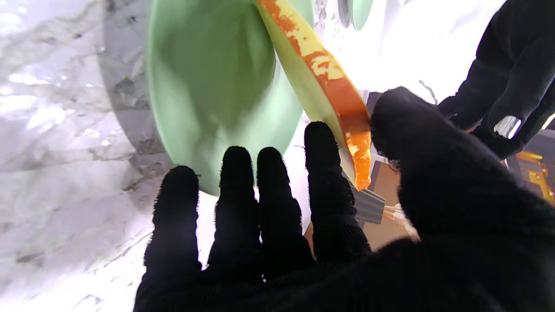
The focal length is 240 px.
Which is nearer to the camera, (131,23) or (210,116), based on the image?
(131,23)

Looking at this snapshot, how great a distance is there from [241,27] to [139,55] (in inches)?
3.17

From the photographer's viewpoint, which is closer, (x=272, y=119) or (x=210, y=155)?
(x=210, y=155)

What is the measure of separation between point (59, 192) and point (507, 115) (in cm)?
26.9

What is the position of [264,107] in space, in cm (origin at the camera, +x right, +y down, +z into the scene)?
(-1.5, -4.6, 23.1)

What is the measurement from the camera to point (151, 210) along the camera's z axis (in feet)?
0.482

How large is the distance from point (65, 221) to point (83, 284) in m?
0.040

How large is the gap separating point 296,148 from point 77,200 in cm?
27.5

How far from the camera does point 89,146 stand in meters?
0.106

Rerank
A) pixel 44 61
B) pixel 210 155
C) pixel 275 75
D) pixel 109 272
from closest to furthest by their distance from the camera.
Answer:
pixel 44 61
pixel 109 272
pixel 210 155
pixel 275 75

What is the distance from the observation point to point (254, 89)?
8.14 inches

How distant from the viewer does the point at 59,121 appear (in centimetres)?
9.4

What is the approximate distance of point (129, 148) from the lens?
4.87 inches

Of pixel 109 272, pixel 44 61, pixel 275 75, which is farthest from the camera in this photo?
pixel 275 75

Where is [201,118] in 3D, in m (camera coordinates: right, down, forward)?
(-0.052, -0.024, 0.158)

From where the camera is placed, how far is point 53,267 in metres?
0.104

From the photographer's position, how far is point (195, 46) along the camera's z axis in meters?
0.138

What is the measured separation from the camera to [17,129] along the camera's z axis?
8.3 cm

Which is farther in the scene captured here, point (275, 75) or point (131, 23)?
point (275, 75)

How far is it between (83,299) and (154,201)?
58 mm

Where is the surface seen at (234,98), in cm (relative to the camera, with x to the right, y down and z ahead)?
(-3.5, -4.4, 18.5)

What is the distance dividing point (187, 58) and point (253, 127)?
0.098 meters

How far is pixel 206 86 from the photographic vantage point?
0.155m
